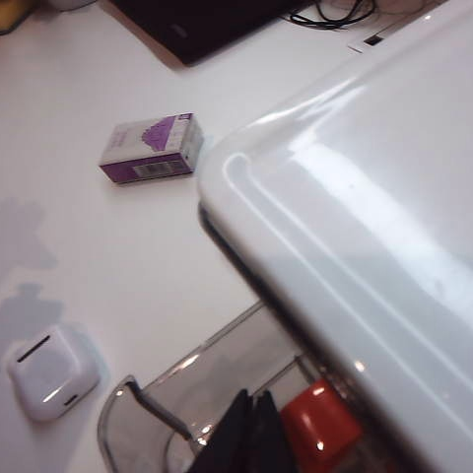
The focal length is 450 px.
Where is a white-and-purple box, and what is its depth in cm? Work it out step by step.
Position in the image: (162, 147)
Opposite edges: (102, 157), (202, 140)
Apparent size = sqrt((202 - 102)^2 + (157 - 140)^2) = 101 px
Real size ≈ 8.4 cm
Depth = focal length * real size / apparent size = 450 * 8.4 / 101 = 37.4 cm
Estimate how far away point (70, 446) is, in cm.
25.0
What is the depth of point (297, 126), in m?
0.12
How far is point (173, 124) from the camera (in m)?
0.38
